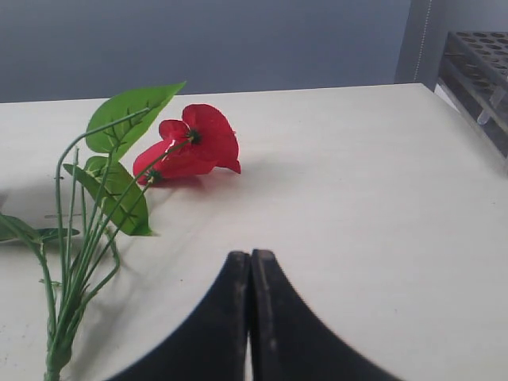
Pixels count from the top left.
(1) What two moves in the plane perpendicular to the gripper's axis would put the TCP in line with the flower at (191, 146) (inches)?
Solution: Left: 2.4 inches / down: 1.8 inches
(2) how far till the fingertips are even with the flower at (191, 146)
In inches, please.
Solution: 11.8 inches
